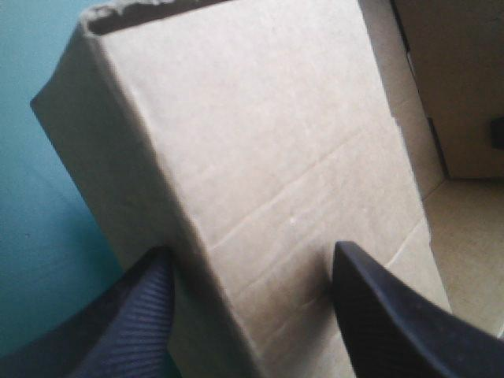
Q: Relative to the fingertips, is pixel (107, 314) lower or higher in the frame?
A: In the frame, pixel (107, 314) appears lower than the fingertips.
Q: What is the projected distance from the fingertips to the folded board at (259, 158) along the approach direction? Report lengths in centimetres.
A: 1.0cm along the approach axis.
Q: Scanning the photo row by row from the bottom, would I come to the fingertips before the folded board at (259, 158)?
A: Yes.
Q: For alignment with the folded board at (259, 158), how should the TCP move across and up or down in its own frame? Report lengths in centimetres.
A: The gripper should go 0.2cm right and 3.3cm up.
